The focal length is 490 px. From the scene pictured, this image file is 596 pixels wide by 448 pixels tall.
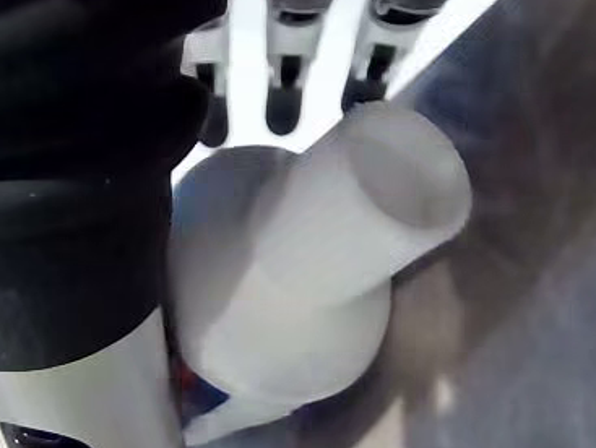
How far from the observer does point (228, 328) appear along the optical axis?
3.55 inches

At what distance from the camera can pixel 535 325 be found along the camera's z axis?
95 millimetres

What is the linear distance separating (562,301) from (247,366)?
5.7cm

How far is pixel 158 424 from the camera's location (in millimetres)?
85

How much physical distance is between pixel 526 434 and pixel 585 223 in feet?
0.126

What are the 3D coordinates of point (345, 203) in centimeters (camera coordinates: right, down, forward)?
(0.7, -0.3, 7.5)

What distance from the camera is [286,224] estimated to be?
8.3 centimetres

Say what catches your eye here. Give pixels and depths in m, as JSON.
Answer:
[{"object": "white cap", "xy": [309, 254], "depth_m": 0.083}]

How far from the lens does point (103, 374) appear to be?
2.79 inches

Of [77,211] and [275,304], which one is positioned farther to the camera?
[275,304]

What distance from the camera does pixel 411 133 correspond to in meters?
0.081

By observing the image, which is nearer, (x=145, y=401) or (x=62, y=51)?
(x=62, y=51)

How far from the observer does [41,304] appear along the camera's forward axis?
0.199 feet

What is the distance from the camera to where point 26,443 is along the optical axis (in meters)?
0.076

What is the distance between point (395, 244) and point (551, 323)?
37 millimetres

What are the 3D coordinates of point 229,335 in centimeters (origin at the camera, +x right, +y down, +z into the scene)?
(-1.3, 2.0, 9.0)

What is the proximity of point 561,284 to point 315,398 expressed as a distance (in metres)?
0.049
